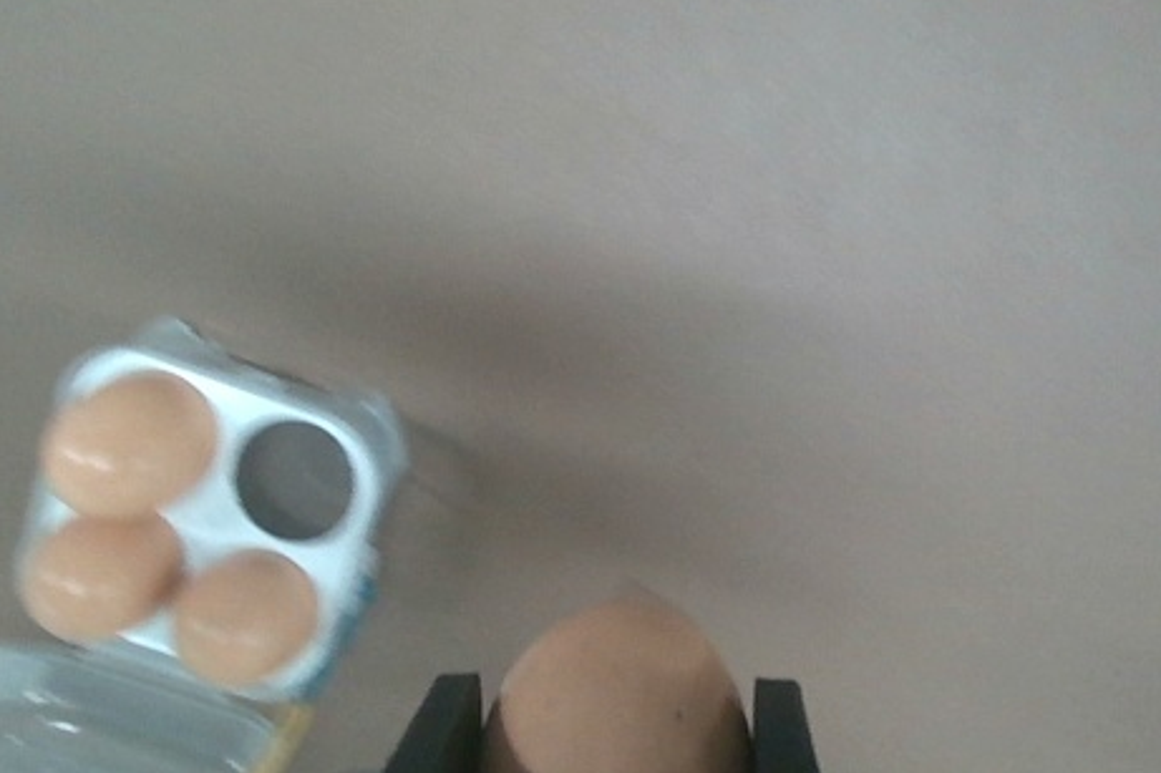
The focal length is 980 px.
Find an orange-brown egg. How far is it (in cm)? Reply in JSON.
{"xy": [101, 575], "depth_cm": 28.6}
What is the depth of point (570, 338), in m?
0.333
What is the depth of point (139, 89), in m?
0.318
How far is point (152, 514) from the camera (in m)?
0.295
